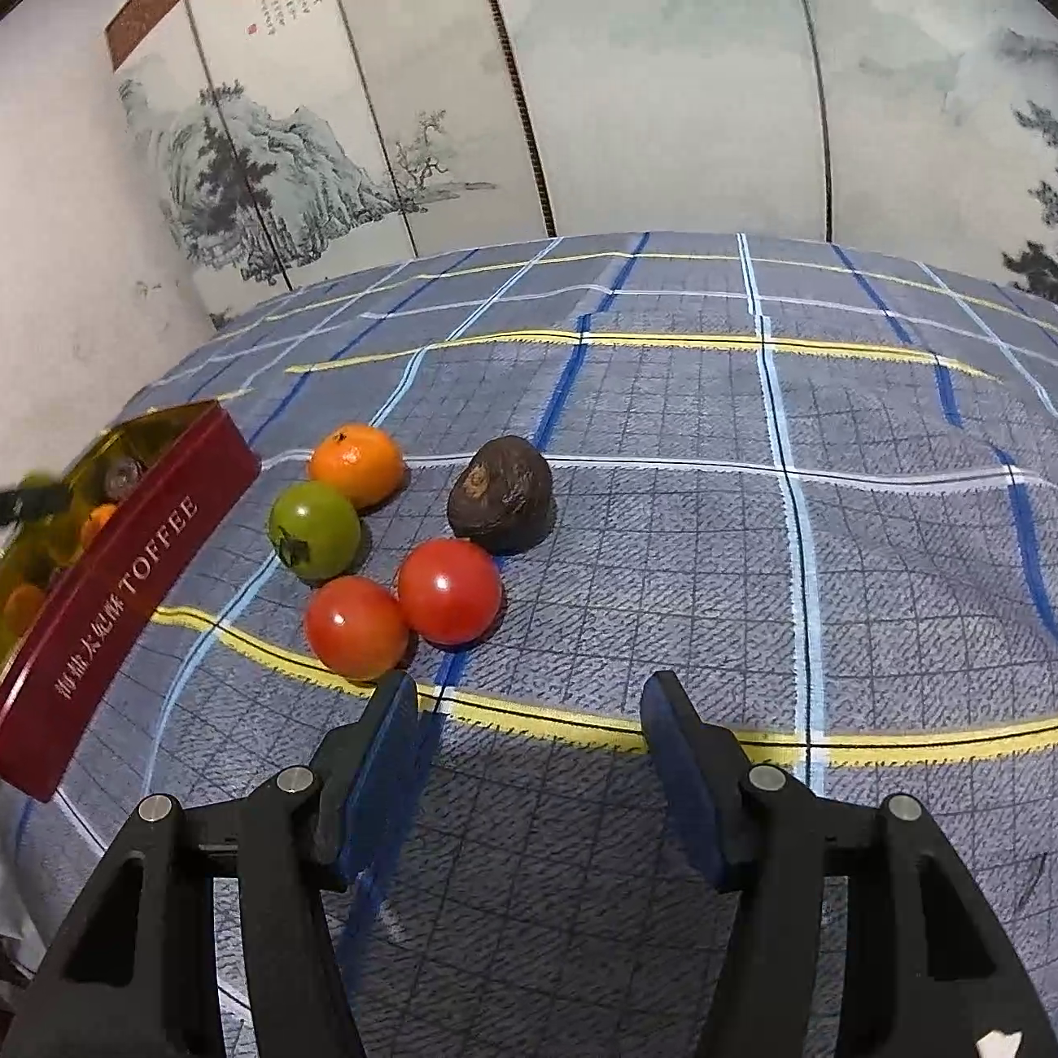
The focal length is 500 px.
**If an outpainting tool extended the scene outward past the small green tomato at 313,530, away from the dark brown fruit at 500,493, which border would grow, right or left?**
Left

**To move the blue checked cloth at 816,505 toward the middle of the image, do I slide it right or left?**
Left

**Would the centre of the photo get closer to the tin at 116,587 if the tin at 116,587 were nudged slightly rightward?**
Yes

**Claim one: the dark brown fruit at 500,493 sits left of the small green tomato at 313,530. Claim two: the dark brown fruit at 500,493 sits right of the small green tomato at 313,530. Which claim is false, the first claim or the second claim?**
The first claim

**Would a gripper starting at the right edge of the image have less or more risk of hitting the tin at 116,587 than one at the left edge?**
Less

